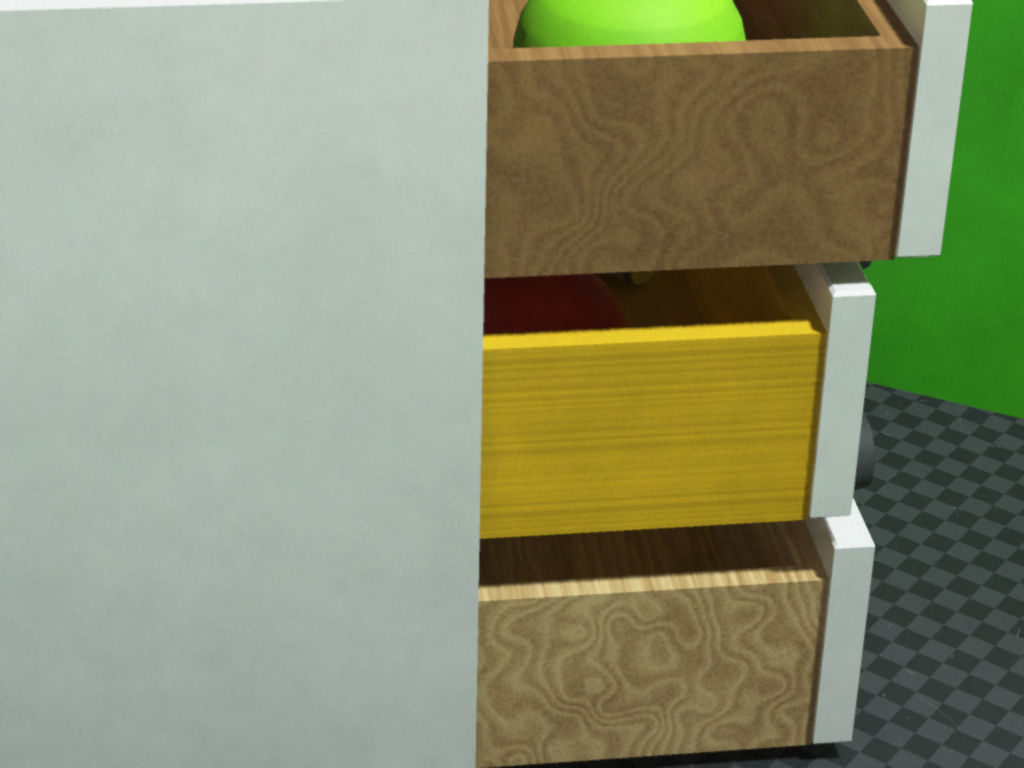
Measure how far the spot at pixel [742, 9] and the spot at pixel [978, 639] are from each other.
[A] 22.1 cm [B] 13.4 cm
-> [A] 22.1 cm
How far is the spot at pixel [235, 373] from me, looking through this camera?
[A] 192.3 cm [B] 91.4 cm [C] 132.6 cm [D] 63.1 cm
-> [D] 63.1 cm
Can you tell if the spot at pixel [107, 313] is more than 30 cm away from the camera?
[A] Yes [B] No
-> [A] Yes
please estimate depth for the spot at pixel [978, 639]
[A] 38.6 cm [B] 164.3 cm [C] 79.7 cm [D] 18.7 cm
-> [C] 79.7 cm
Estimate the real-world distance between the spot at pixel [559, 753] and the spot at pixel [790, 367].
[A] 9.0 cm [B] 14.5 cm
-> [B] 14.5 cm
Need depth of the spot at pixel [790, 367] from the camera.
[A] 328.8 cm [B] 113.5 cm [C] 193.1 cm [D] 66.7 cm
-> [D] 66.7 cm
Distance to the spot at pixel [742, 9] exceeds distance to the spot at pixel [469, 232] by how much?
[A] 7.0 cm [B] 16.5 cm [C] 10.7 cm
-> [B] 16.5 cm
